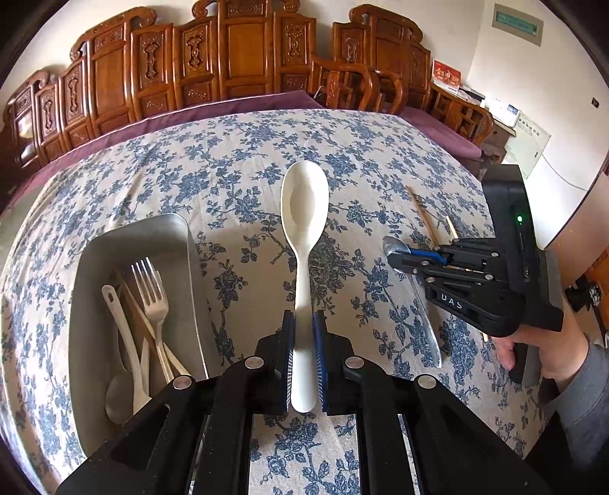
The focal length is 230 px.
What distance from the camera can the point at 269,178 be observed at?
31.1 centimetres

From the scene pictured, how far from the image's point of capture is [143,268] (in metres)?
0.173

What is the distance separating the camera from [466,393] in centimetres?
15.7

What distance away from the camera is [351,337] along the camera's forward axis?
19.0 centimetres

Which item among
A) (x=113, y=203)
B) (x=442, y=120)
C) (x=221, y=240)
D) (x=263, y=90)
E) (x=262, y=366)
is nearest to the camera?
(x=262, y=366)

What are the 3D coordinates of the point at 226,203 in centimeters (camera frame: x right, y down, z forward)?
(-9.6, -6.9, 27.4)

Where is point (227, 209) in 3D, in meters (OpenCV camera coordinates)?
(-0.093, -0.059, 0.267)

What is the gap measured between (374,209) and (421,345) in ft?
0.593

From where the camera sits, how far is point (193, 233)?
24.1cm

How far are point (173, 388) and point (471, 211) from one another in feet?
1.478

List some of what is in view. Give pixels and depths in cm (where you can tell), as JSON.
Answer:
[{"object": "cloth", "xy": [244, 183], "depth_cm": 30.0}, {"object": "fork", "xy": [152, 301], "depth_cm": 17.4}, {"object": "tray", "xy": [91, 381]}]

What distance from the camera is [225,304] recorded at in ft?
0.648

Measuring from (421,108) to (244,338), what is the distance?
1.659 meters

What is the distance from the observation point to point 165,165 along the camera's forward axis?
32.1 cm

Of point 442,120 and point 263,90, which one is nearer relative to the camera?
point 263,90

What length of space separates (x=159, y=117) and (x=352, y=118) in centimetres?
84.1

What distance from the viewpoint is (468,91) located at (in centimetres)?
103.3

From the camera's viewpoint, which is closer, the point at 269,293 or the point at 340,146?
the point at 269,293
